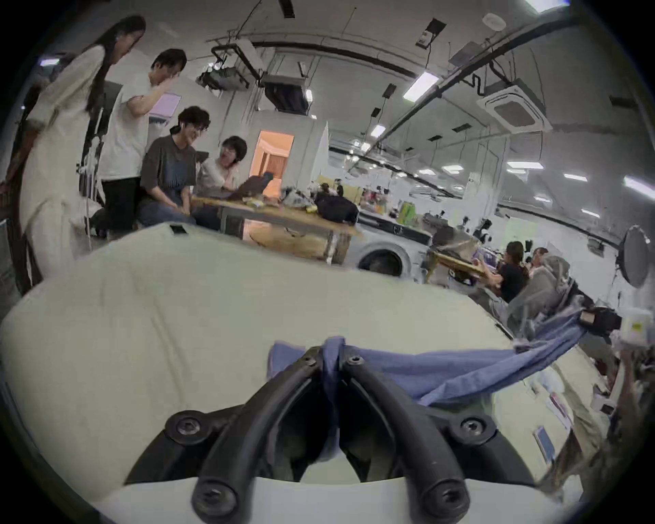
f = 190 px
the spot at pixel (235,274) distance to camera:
608mm
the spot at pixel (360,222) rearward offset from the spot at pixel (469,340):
656mm
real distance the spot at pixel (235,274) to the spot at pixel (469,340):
908mm
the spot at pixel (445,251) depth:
1363mm
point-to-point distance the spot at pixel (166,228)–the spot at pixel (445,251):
1854mm
